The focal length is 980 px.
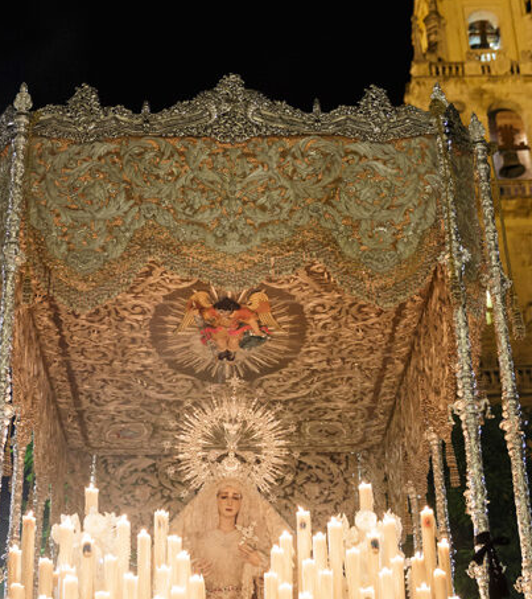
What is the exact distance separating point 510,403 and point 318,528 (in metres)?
3.81

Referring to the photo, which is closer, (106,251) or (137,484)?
(106,251)

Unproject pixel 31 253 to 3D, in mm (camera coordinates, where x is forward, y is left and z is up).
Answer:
(6883, 1646, 323)

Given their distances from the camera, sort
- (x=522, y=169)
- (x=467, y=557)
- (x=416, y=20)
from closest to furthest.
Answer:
(x=467, y=557) < (x=522, y=169) < (x=416, y=20)

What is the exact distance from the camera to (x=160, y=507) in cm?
966

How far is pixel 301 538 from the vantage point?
701 centimetres

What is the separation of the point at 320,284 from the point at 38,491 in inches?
120

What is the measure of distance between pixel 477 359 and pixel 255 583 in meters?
2.80

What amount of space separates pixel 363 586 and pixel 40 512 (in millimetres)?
3231

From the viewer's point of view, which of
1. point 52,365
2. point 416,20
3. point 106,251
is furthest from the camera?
point 416,20

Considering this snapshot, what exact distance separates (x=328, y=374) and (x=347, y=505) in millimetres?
1514

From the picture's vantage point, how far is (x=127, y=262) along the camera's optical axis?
6832mm

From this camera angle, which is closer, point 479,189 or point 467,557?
point 479,189

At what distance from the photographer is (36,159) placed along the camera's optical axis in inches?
263

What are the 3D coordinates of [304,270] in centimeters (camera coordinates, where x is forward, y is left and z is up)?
(777, -30, 23)

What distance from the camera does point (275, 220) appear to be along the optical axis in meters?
6.77

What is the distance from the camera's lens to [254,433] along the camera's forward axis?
9309 mm

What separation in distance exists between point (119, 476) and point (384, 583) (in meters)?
3.88

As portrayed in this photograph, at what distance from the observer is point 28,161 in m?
6.65

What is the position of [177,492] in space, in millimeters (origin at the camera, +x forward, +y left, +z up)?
(9695, 880, -1918)

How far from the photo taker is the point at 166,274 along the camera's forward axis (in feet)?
25.4

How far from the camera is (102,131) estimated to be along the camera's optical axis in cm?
665

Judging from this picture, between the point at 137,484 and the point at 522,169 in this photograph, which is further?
the point at 522,169
